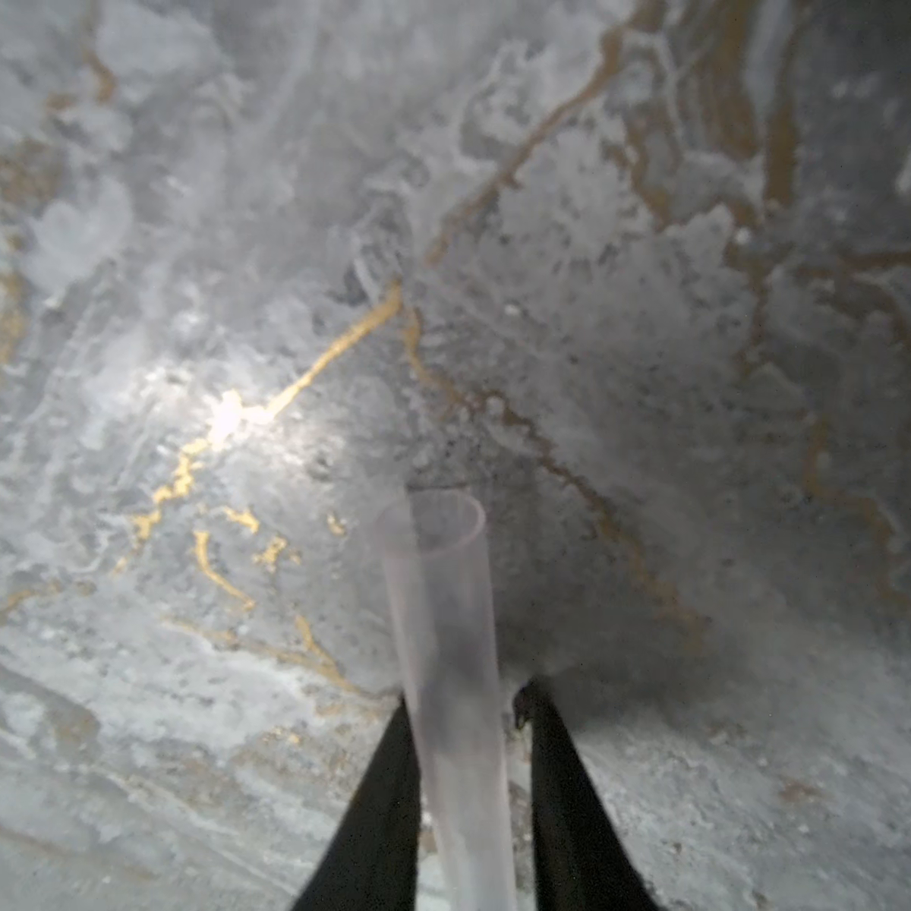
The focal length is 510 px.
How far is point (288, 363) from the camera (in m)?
0.067
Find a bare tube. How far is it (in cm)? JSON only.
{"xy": [442, 723], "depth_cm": 8.2}
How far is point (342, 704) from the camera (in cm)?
9.3
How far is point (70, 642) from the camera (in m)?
0.087
